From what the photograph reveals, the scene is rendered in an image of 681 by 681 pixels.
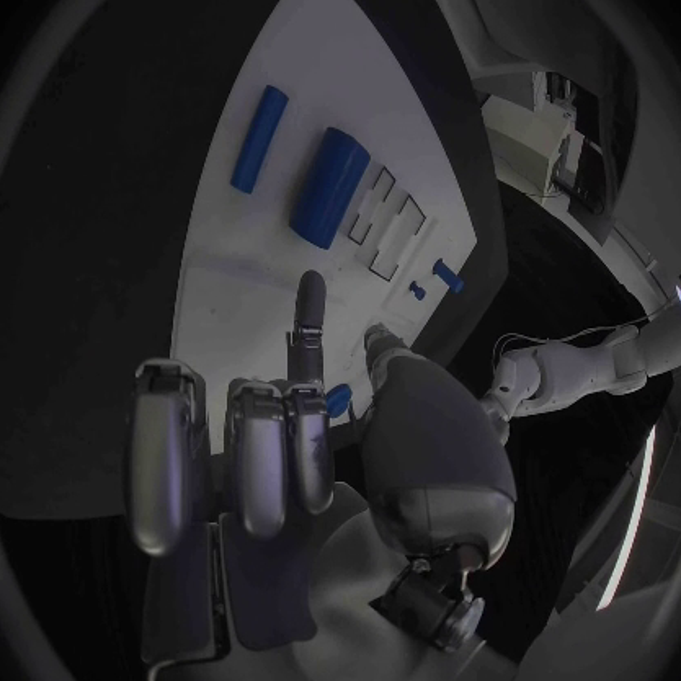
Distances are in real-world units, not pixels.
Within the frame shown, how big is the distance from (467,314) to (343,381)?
1.368 feet

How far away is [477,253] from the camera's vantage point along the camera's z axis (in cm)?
38.1

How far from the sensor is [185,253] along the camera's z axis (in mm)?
119

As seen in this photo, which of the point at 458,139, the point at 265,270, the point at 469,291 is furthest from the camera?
the point at 469,291

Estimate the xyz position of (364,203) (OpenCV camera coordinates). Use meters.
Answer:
(0.021, -0.092, 0.172)

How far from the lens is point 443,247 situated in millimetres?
286

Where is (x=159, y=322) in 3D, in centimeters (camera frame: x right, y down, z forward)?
(-13.5, -1.3, 13.1)

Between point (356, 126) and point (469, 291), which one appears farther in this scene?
point (469, 291)

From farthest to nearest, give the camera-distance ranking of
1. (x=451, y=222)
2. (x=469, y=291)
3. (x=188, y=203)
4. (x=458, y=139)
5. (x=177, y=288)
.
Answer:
(x=469, y=291) → (x=451, y=222) → (x=458, y=139) → (x=177, y=288) → (x=188, y=203)

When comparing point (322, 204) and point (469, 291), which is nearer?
point (322, 204)

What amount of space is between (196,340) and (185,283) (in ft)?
0.13

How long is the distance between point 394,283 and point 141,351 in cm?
27.3

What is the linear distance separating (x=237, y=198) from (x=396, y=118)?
0.14 meters

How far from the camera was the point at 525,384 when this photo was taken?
36.1 centimetres

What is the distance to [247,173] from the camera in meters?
0.11

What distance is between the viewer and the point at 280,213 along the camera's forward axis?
0.15 meters

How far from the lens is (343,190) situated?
13.0cm

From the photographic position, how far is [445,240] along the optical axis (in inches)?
11.00

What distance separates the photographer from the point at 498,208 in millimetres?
339

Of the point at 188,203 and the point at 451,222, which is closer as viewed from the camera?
the point at 188,203

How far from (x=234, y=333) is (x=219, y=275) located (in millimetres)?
44

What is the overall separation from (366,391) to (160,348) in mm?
339

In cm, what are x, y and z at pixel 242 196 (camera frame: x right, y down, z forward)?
(-6.2, -7.6, 12.4)
